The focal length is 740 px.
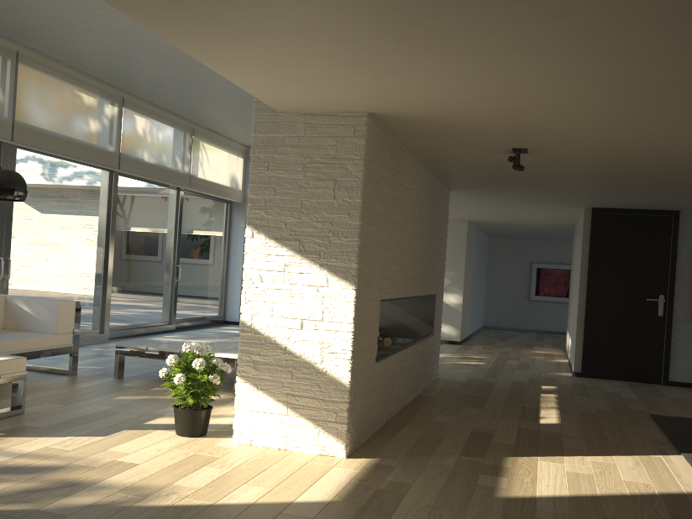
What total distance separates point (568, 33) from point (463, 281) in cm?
913

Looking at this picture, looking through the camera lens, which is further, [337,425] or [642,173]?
[642,173]

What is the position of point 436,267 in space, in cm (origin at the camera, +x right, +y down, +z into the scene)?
(86, 8, 716)

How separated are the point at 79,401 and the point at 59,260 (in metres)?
3.20

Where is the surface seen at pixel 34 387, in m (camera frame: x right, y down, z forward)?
(-2.40, 0.99, 5.66)

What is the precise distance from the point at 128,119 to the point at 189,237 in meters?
2.66

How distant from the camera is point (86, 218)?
335 inches

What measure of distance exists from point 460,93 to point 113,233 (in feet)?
20.7

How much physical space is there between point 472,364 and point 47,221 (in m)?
5.17

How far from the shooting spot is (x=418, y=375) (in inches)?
256

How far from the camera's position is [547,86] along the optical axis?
136 inches

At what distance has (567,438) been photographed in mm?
5141

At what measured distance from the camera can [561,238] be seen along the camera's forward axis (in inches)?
594

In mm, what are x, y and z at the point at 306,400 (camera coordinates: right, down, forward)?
(-223, 804, 4235)

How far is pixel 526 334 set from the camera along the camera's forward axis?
14.9 m

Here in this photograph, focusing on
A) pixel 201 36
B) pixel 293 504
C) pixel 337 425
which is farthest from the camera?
pixel 337 425

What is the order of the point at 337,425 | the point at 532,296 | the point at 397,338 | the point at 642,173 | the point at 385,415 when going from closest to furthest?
1. the point at 337,425
2. the point at 385,415
3. the point at 642,173
4. the point at 397,338
5. the point at 532,296

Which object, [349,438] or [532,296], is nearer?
[349,438]

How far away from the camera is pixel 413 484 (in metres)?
3.75

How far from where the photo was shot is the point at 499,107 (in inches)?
154

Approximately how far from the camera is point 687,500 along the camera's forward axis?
3.82 meters

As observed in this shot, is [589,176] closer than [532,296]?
Yes

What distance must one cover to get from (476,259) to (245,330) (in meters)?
9.67
